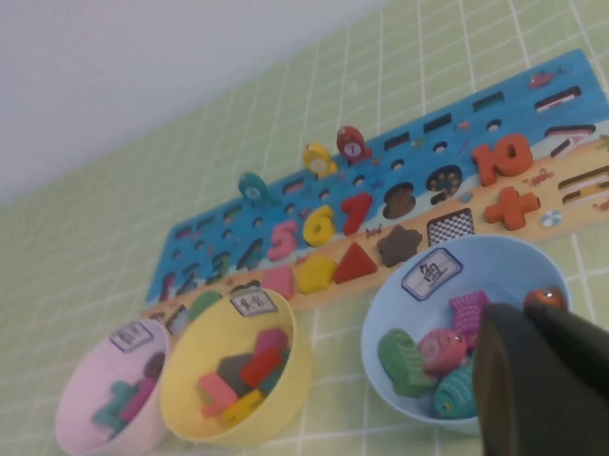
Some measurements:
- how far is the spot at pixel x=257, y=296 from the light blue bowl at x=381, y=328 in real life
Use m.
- roughly 0.120 metres
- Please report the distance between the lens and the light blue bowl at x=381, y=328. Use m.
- roughly 0.354 metres
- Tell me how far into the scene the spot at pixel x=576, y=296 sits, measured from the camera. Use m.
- roughly 0.331 metres
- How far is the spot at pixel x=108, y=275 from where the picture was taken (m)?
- roughly 0.688 metres
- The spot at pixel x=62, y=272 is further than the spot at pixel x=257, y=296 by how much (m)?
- roughly 0.329 metres
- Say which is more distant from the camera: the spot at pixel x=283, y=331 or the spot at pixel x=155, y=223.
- the spot at pixel x=155, y=223
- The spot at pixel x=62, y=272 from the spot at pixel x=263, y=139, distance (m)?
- roughly 0.332 metres
